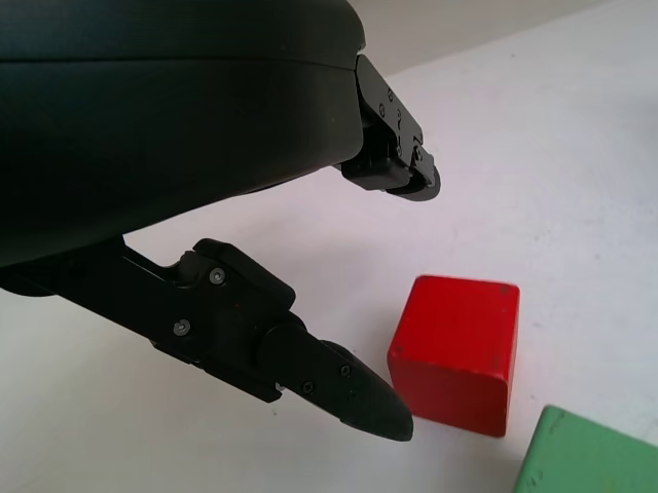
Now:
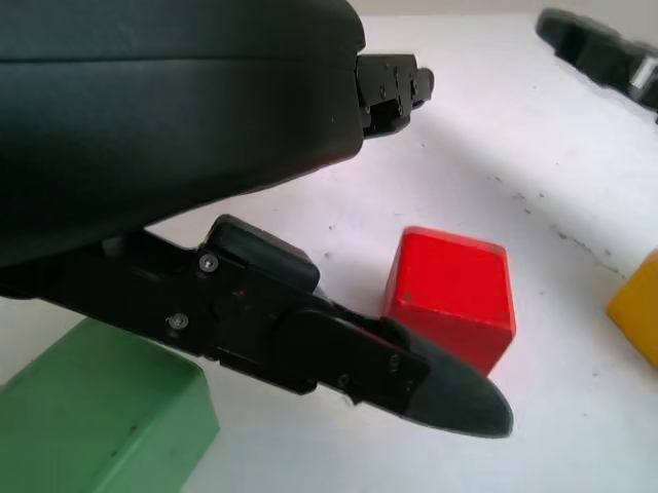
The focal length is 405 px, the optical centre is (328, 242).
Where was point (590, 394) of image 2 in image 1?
out of view
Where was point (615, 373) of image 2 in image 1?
out of view
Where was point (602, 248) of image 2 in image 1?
out of view
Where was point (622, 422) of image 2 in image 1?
out of view
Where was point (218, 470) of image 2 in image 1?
out of view
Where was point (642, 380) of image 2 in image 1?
out of view
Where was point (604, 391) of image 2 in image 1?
out of view
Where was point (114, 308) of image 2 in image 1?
on the gripper
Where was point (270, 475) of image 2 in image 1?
out of view
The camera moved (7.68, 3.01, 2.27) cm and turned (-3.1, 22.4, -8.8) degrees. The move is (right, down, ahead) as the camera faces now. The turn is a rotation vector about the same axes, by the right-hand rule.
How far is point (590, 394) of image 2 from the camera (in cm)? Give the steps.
Match in image 1: out of view, so can't triangulate
Depth by eye ~ 18.6 cm
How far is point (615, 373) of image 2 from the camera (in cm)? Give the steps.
Match in image 1: out of view, so can't triangulate
Depth by eye ~ 19.6 cm
